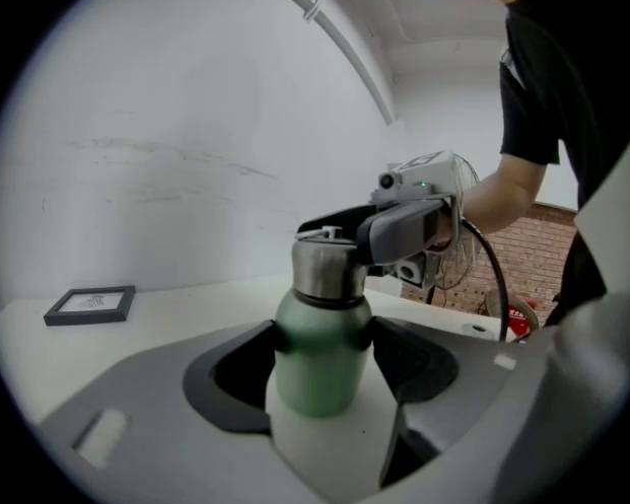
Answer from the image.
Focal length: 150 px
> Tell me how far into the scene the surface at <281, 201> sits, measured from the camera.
Maybe 44 centimeters.
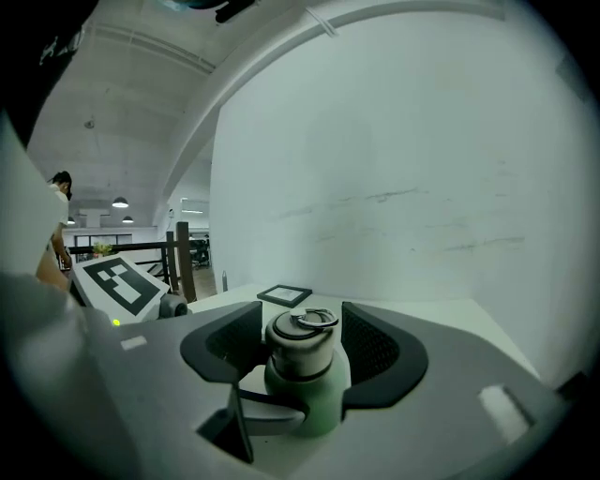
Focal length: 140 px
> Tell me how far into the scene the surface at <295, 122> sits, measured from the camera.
Maybe 47 centimeters.
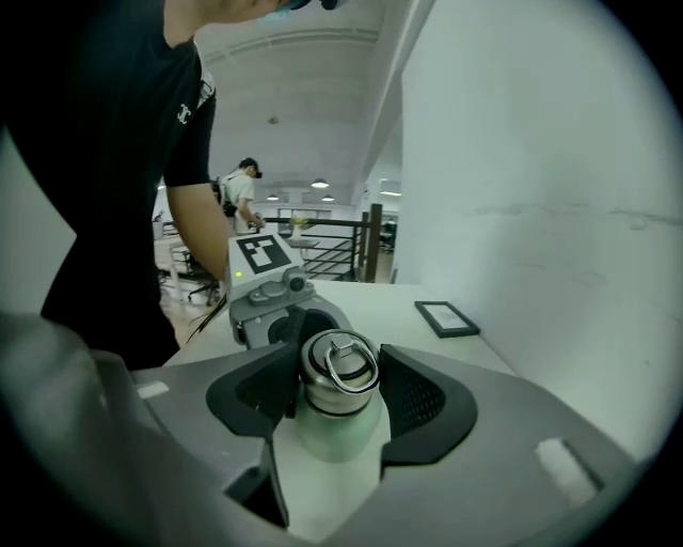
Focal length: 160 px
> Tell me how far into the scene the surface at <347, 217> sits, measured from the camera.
Maybe 580 centimeters.
